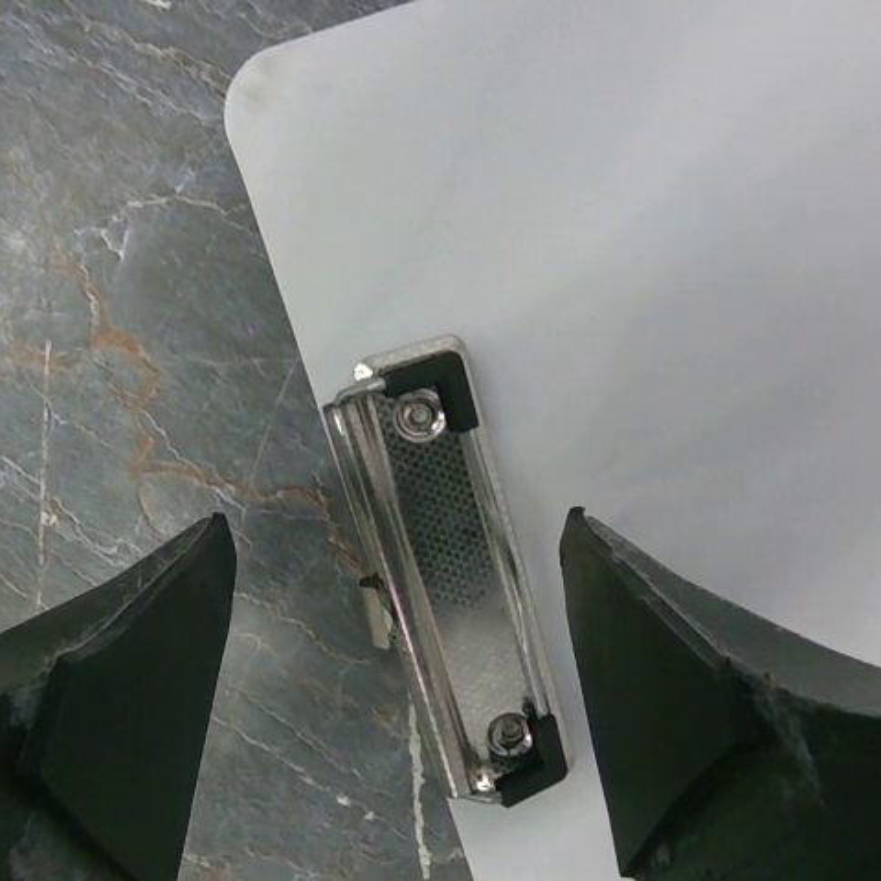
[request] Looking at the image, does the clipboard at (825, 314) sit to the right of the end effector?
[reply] Yes
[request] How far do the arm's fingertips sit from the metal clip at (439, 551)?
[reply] ~1.6 cm
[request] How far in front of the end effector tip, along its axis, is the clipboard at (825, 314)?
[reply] ~3.7 cm
